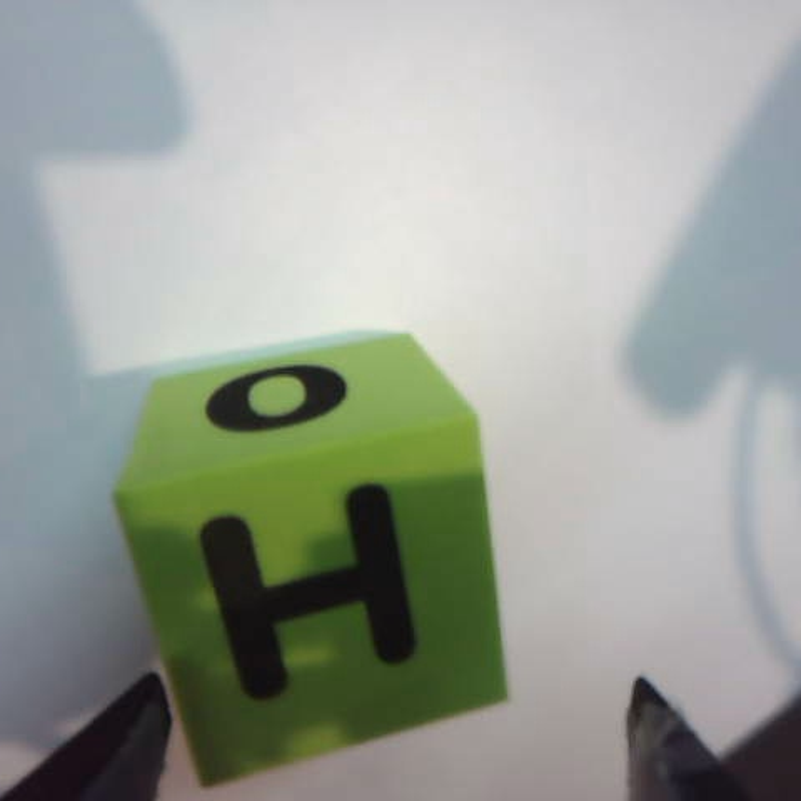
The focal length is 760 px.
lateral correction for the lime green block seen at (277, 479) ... left
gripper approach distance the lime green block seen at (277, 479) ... 0.9 inches
